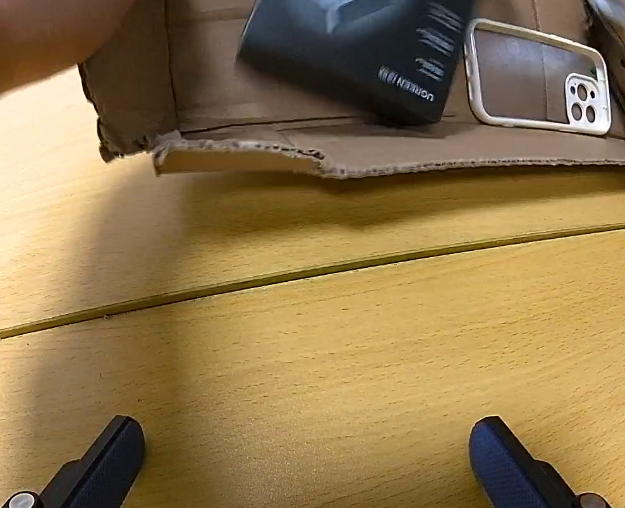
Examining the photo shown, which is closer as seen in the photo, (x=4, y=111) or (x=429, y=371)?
(x=429, y=371)

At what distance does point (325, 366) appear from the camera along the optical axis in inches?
4.43

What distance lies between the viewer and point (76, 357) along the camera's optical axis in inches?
4.36

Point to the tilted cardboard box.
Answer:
[212,60]

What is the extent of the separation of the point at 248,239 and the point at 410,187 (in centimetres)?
7.4

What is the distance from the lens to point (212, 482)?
0.289 ft

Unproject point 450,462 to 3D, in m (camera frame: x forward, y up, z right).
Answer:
(0.092, -0.057, 0.039)

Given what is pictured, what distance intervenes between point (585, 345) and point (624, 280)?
0.182 ft

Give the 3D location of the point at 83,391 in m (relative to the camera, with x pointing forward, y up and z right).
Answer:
(0.103, -0.042, -0.074)

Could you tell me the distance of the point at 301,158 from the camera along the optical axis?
0.13 meters

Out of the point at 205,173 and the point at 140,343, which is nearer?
the point at 140,343

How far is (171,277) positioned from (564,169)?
21.7 centimetres

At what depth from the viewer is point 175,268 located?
0.431ft

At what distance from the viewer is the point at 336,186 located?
0.16m

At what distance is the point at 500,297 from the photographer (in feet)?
0.43

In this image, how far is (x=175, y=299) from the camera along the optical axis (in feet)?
0.41

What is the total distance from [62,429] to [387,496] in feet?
0.33

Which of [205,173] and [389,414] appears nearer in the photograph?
[389,414]
